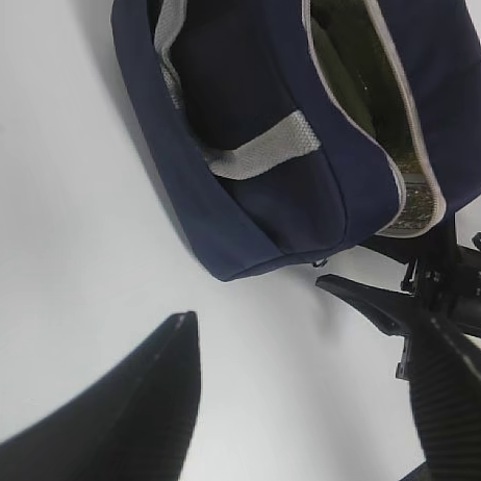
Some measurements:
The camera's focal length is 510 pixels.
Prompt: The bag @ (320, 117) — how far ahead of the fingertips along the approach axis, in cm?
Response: The bag @ (320, 117): 15.0 centimetres.

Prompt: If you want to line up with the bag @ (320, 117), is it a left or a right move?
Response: I'm going with right.

